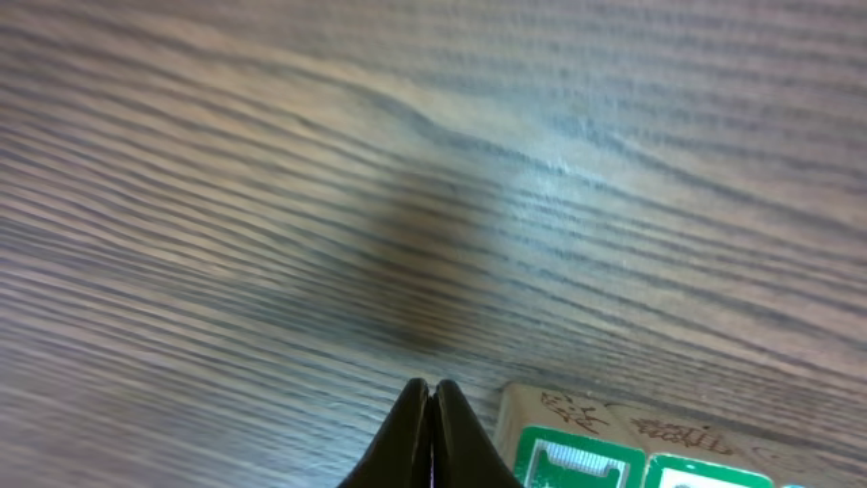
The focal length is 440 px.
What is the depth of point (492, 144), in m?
0.130
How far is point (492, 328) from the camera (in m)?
0.131
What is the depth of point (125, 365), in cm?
13.6
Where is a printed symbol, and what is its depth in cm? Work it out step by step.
Location: (558, 401)
Opposite edges: (540, 396), (595, 422)
Apparent span = √((595 − 540)² + (422 − 396)²) = 61 px
Actual span ≈ 1.6 cm
Distance = focal length × actual span ÷ apparent span = 440 × 1.6 ÷ 61 = 11.5 cm
